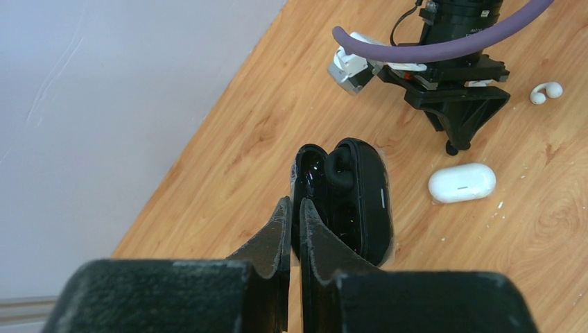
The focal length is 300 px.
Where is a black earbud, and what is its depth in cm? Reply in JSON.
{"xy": [338, 163], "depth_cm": 15.2}
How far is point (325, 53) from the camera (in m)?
0.501
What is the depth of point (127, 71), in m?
0.459
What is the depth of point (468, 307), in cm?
3.2
